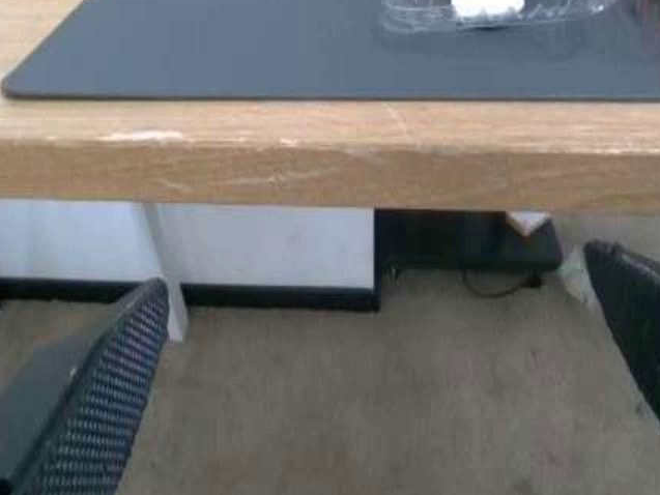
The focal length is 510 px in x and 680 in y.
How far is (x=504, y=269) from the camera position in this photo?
3.780 feet

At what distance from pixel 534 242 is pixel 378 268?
14.36 inches

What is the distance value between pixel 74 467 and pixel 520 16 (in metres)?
0.197

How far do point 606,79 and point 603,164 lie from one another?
1.64 inches

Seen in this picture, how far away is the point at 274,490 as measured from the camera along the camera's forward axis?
34.75 inches

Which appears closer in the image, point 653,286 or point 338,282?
point 653,286

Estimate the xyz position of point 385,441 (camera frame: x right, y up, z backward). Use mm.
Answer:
(102, -266, -931)

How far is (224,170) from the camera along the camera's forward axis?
193 millimetres

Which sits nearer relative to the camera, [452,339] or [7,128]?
[7,128]

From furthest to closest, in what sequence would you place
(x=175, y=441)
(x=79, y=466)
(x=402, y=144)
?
(x=175, y=441)
(x=402, y=144)
(x=79, y=466)

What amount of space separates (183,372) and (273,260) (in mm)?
254

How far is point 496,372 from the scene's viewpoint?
3.330 feet

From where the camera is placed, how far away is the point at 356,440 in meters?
0.932

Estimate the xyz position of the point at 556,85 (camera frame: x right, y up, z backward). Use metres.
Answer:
(0.090, 0.048, -0.198)

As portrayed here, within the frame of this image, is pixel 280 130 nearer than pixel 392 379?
Yes

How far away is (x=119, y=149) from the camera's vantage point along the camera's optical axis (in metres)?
0.195

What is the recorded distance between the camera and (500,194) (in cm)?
18.3

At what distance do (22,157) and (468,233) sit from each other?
1.082 meters

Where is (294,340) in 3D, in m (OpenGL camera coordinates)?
(-0.075, -0.148, -1.084)

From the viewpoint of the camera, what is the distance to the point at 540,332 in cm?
107.2

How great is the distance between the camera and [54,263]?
3.728ft

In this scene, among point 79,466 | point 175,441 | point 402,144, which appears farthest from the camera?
point 175,441
